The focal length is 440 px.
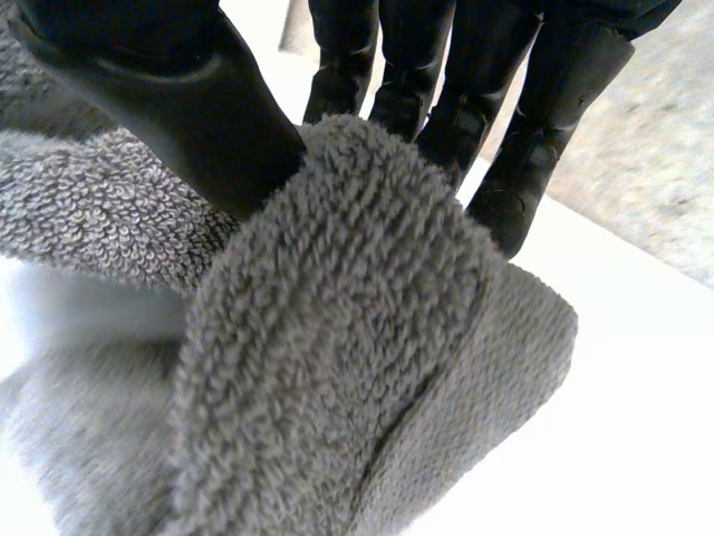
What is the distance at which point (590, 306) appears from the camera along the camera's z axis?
43.9 cm

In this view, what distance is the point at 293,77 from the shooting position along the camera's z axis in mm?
771

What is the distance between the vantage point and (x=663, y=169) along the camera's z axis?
559 mm

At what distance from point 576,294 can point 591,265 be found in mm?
82

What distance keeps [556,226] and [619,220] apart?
0.113 metres

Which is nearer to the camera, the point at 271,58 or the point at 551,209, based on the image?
the point at 551,209

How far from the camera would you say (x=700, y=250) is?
55.2cm

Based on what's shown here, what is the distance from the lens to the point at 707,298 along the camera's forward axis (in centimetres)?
52.0

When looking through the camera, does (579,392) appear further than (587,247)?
No

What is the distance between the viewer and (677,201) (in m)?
0.556

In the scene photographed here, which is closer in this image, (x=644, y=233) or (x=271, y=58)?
(x=644, y=233)

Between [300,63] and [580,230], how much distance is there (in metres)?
0.619

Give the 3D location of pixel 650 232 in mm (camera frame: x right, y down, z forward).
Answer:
(398, -42, 582)

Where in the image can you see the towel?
[334, 367]

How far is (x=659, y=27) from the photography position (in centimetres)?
52.9

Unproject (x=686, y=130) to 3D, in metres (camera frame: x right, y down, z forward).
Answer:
(0.409, -0.165, 0.534)

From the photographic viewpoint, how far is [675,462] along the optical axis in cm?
31.7

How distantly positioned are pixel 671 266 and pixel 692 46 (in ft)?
0.877
